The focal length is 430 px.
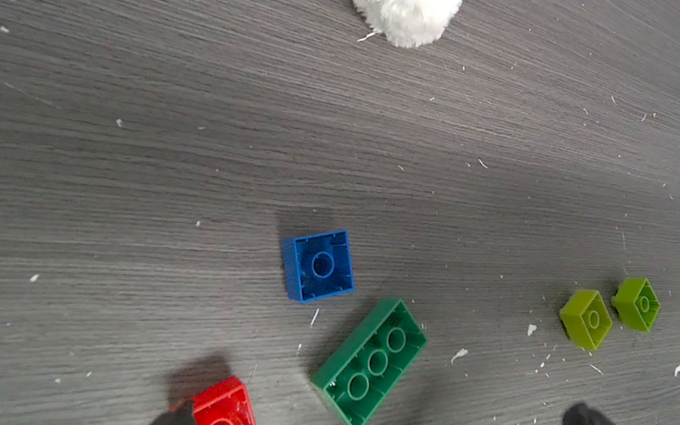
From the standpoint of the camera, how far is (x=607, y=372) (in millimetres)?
366

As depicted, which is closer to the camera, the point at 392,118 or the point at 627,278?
the point at 392,118

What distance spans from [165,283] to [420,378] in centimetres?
16.4

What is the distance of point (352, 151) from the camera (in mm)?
268

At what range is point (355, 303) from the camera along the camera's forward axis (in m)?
0.261

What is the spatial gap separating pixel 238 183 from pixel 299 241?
0.146 feet

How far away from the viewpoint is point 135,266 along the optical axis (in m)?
0.211

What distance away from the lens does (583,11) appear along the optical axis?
0.401 metres

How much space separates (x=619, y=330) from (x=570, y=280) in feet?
0.266

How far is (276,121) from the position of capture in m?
0.247

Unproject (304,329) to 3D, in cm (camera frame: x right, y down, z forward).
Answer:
(-1.9, 6.0, 24.6)

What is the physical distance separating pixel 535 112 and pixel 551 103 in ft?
0.081

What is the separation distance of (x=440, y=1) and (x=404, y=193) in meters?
0.112

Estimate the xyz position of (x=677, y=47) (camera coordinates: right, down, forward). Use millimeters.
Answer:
(412, -188, 489)

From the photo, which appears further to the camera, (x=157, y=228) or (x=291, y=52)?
(x=291, y=52)

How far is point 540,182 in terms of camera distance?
0.348m

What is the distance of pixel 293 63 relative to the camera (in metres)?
0.255

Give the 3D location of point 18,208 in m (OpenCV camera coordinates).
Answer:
(-0.135, -0.002, 0.193)

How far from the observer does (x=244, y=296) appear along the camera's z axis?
0.232 m

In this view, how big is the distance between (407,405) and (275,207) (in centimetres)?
14.2

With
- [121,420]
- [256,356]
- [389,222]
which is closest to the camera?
[121,420]

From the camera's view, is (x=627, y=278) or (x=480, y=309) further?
(x=627, y=278)

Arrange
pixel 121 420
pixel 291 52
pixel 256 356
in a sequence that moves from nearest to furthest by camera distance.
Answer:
pixel 121 420 → pixel 256 356 → pixel 291 52
